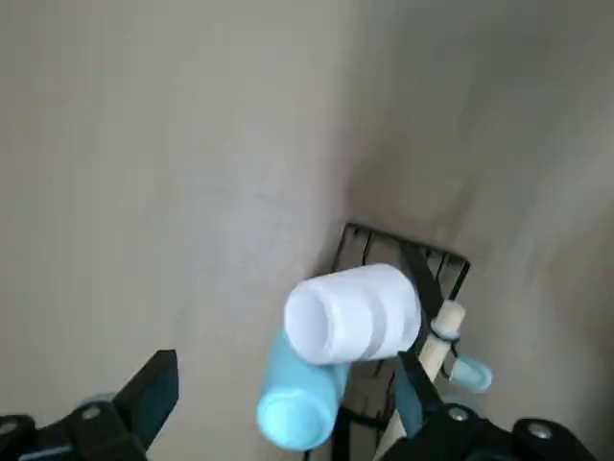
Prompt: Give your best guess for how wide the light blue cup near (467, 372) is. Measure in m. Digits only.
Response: 0.020

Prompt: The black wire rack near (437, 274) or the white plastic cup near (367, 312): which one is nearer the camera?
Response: white plastic cup

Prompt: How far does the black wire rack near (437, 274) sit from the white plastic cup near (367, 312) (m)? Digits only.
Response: 0.162

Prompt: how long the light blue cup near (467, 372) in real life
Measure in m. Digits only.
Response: 0.028

